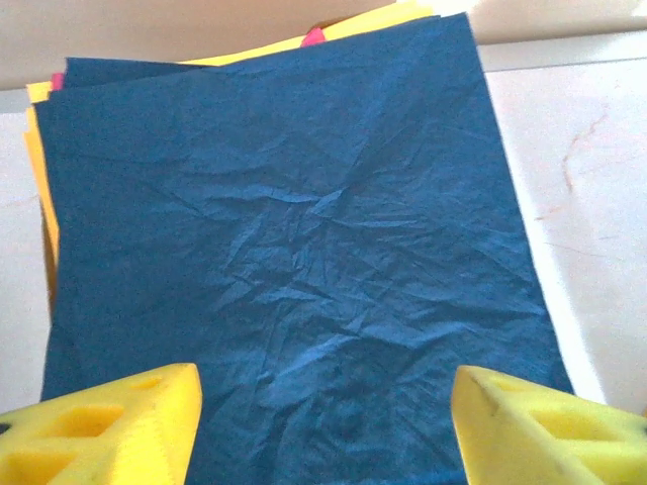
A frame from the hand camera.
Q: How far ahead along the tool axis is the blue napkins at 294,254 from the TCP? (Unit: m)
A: Approx. 0.085 m
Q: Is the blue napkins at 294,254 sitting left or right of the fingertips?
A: Left
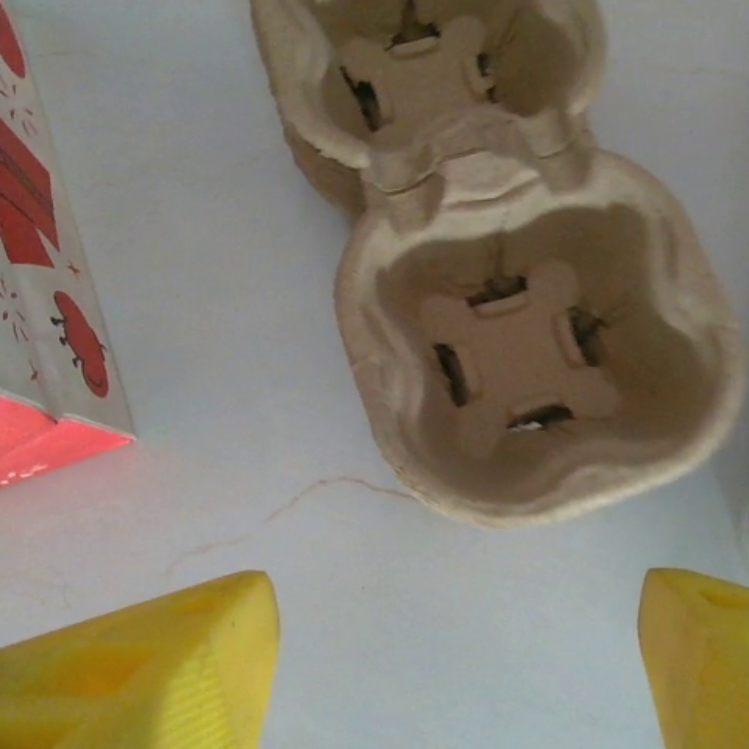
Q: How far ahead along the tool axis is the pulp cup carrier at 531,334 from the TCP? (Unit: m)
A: Approx. 0.126 m
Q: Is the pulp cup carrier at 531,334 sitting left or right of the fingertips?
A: Right
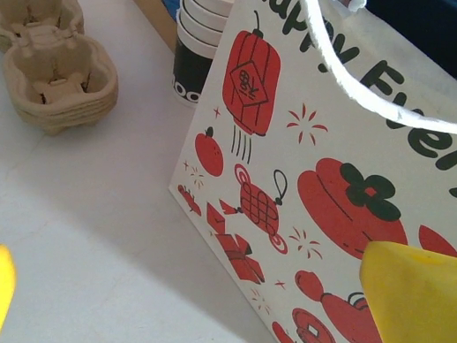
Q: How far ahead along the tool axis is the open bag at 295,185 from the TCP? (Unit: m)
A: Approx. 0.095 m
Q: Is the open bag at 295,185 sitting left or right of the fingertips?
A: Right
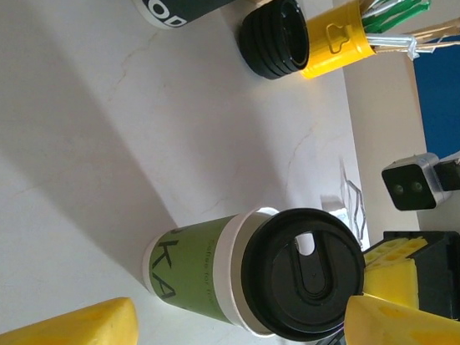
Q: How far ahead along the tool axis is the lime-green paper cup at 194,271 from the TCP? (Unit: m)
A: Approx. 0.106 m
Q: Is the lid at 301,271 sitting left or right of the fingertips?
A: Right
